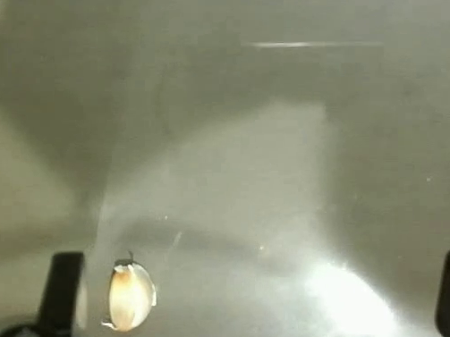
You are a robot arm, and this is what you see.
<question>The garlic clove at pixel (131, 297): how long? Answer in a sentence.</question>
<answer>I'd guess 3.2 centimeters.</answer>
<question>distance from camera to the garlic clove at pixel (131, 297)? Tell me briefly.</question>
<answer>Around 29.1 centimeters.</answer>
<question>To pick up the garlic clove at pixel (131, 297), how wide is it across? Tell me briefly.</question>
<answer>2.2 centimeters or so.</answer>
